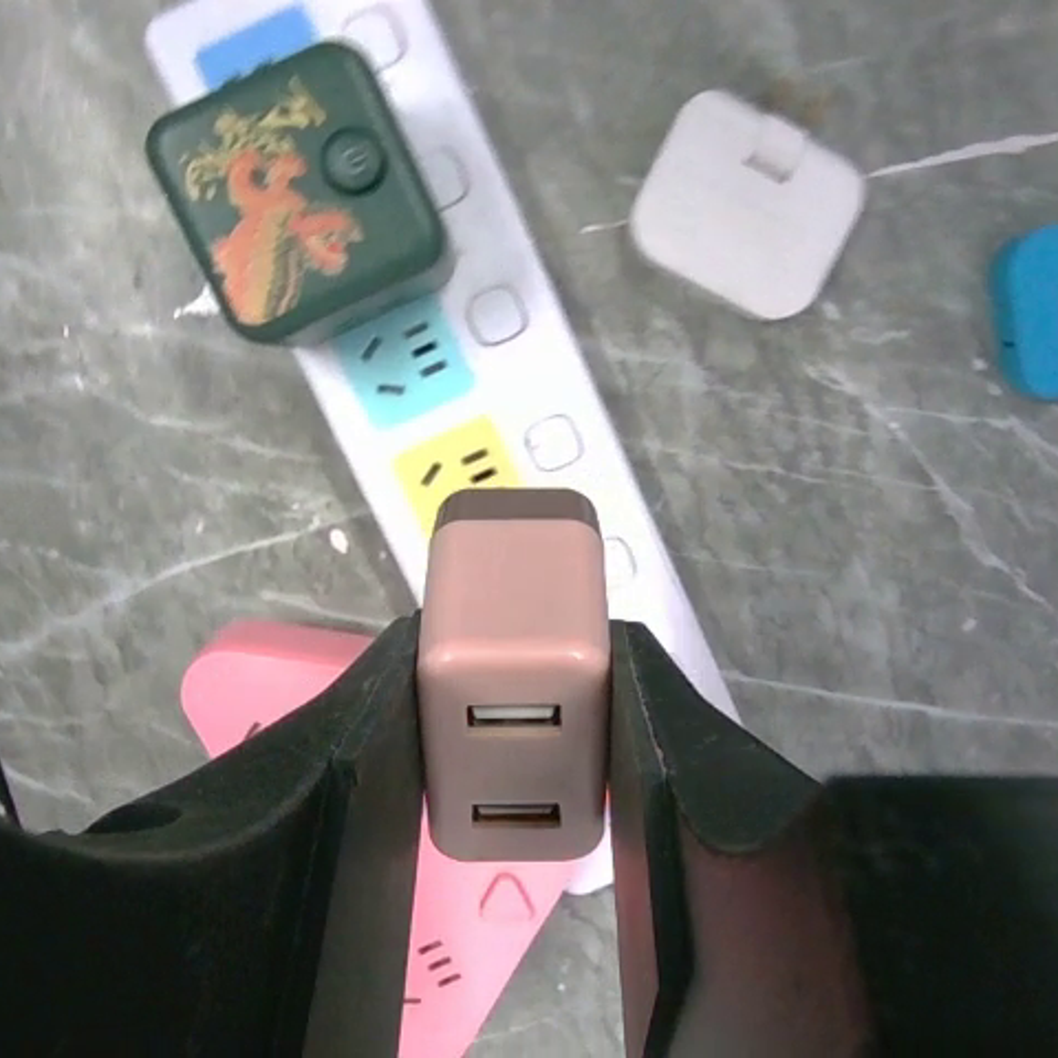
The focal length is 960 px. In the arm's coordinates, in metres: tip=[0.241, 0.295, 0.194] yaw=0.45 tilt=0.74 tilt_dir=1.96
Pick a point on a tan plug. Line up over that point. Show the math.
Tan plug: at (510, 629)
Where the gripper would land: (524, 644)
Error right in the image ~ -0.003 m
Error up in the image ~ 0.008 m
Image right, in the arm's axes = (cos(yaw), sin(yaw)) = (cos(0.45), sin(0.45)) = (0.900, 0.435)
Image up, in the arm's axes = (-sin(yaw), cos(yaw)) = (-0.435, 0.900)
Move = error right * image right + error up * image up = -0.003 * (0.900, 0.435) + 0.008 * (-0.435, 0.900) = (-0.006, 0.006) m
New position = tip + move = (0.241, 0.295) + (-0.006, 0.006) = (0.235, 0.301) m
Length of the move = sqrt((-0.006)**2 + 0.006**2) = 0.008 m
Lined up before moving (within 0.02 m)? 0.008 < 0.02, so yes
